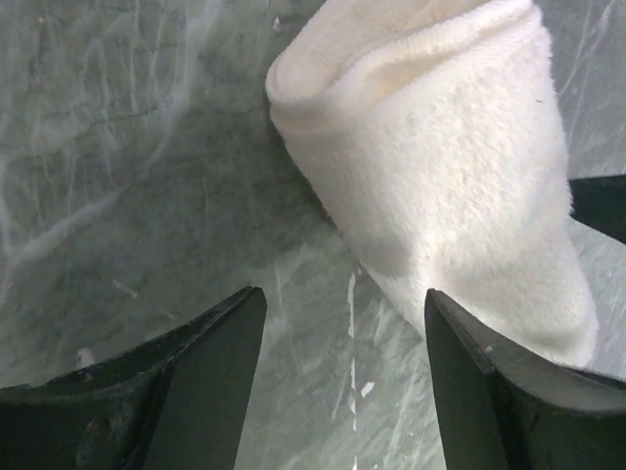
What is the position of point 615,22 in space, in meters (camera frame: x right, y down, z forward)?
(0.211, -0.149, 0.297)

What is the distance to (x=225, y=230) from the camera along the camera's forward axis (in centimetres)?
15.2

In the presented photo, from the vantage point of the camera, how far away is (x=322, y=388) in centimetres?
19.9

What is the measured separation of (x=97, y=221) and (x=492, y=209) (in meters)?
0.115

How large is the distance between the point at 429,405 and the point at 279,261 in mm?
151

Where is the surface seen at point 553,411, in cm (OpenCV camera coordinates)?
(2.7, 2.0, 4.8)

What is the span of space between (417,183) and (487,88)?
0.107ft

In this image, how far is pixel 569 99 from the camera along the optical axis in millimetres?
280

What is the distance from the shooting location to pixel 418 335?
0.235 metres

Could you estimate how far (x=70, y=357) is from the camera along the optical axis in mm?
132

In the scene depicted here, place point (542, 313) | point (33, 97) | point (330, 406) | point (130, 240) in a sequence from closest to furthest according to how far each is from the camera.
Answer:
point (33, 97) → point (130, 240) → point (542, 313) → point (330, 406)

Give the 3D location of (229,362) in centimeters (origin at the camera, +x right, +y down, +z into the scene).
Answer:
(-2.0, 3.1, 11.3)

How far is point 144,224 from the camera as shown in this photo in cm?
13.6

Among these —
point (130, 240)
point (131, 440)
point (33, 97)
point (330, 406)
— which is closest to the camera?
point (131, 440)

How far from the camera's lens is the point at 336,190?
138 millimetres

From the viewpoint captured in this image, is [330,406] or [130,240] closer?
[130,240]

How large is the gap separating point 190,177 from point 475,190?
0.086 metres

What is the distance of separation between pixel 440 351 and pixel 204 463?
0.060 metres

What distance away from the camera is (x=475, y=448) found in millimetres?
79

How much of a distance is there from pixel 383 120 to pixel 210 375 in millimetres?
76

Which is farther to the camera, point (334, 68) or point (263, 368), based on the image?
point (263, 368)

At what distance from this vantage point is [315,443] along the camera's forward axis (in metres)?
0.204
